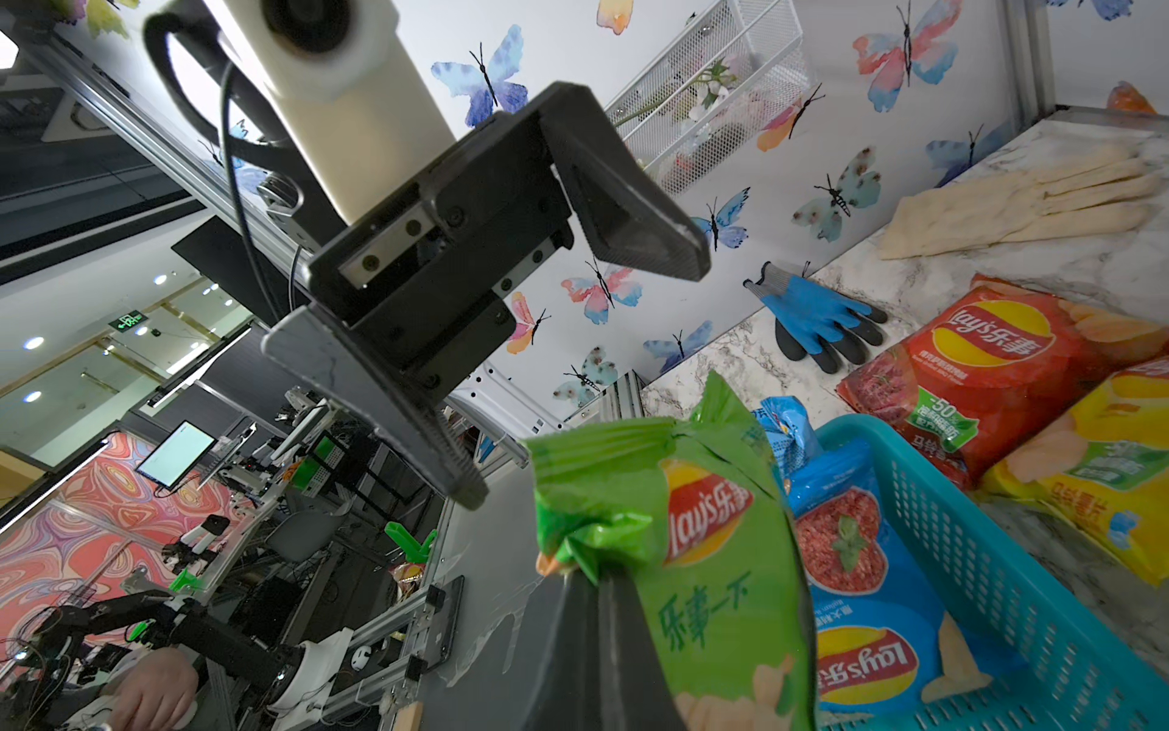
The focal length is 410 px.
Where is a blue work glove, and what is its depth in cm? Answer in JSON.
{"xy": [817, 315], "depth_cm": 58.8}
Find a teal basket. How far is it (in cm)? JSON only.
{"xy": [1057, 702], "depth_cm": 26.7}
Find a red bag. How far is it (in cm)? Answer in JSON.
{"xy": [980, 379], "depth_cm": 35.9}
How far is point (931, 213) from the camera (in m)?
0.59
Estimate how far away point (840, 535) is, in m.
0.26
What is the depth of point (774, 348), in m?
0.64
